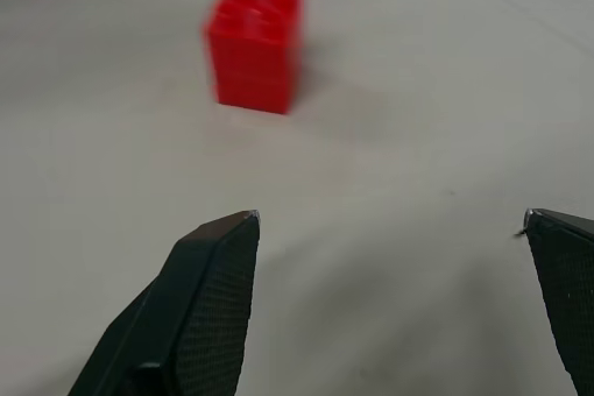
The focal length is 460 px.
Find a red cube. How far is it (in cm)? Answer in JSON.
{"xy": [253, 29], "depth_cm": 16.5}
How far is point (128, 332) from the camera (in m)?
0.061
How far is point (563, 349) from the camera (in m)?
0.086
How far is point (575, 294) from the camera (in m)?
0.082
